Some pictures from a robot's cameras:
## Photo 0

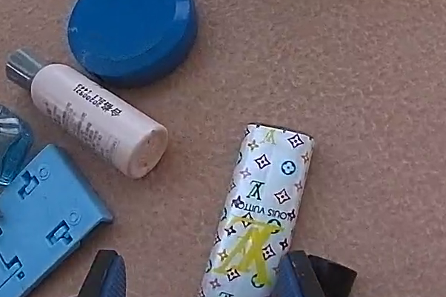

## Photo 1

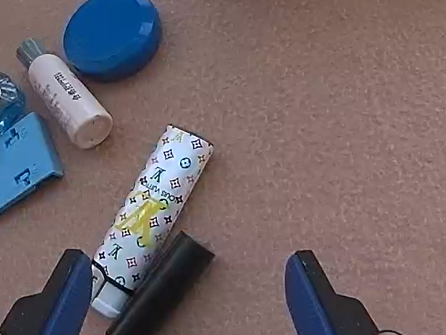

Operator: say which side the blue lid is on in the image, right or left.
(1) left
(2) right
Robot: (1) left
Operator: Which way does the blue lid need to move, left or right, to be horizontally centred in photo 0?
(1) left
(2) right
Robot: (2) right
